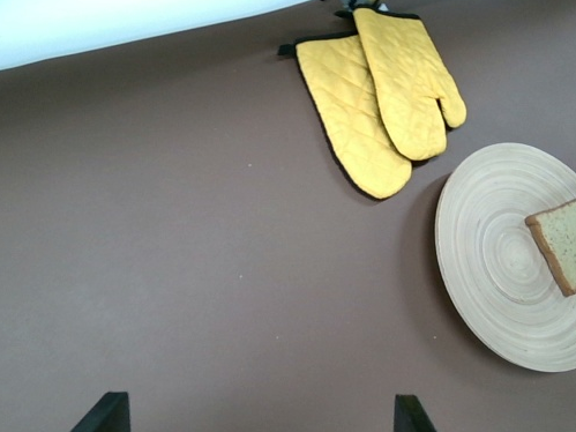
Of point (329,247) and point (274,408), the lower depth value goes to point (274,408).
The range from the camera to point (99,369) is 40.9 cm.
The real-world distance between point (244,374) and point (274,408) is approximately 4.6 cm.
